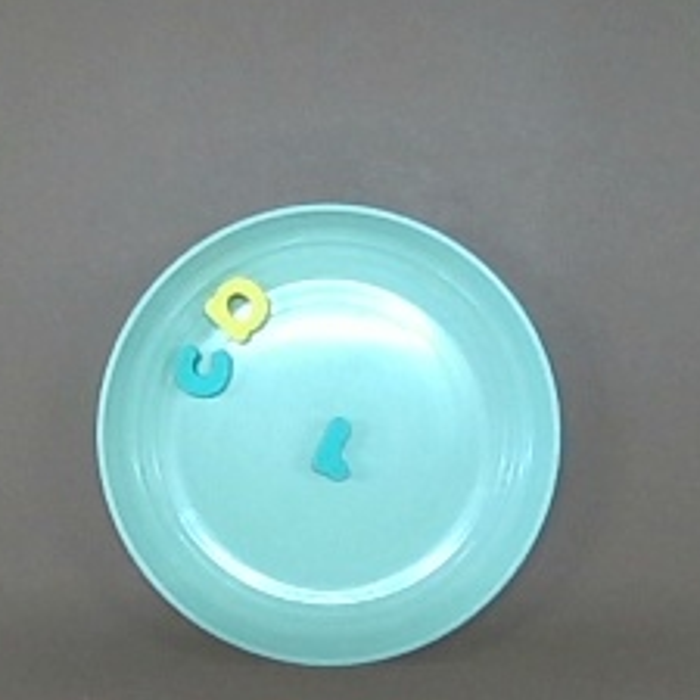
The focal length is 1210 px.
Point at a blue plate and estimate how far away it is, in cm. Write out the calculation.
Position in the image: (331, 505)
Opposite edges: (98, 435), (558, 435)
Size in the image = 558 - 98 = 460 px
Physical size: about 19.8 cm
Distance from the camera = focal length * physical size / size in the image = 1210 * 19.8 / 460 = 52.1 cm
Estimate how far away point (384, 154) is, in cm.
53.7
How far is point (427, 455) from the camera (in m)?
0.53
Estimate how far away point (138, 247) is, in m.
0.55
